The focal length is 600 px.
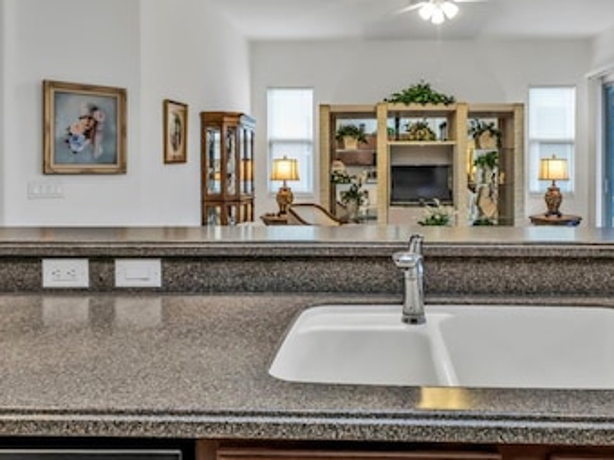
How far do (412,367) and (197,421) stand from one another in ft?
2.26

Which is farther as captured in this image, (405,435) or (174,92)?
(174,92)

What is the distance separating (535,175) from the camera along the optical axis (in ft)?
23.6

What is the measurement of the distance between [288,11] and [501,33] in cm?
258

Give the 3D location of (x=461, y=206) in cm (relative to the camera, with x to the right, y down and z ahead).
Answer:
(181, -28, 690)

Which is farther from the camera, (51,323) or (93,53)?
(93,53)

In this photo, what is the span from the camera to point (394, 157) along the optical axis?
7154 mm

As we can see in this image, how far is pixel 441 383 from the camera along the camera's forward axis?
1.26 meters

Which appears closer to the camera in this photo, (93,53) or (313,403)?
(313,403)

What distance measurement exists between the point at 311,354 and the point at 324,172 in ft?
18.8

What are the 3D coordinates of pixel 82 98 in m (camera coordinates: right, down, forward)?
(-1.43, -0.85, 3.88)

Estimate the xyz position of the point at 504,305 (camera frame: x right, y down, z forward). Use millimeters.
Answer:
(500, 189, 1507)

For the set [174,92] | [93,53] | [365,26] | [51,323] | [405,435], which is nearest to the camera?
[405,435]

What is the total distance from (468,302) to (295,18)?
5.26 metres

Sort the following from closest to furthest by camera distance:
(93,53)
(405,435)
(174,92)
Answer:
(405,435)
(93,53)
(174,92)

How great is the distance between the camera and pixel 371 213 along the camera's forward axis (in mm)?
7195

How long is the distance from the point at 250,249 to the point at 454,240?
561 mm

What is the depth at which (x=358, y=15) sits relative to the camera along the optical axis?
234 inches

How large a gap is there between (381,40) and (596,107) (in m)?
2.68

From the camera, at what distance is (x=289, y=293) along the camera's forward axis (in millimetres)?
1663

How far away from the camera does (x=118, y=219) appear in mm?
4115

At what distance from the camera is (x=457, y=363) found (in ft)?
4.96

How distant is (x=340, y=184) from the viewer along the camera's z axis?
23.6ft
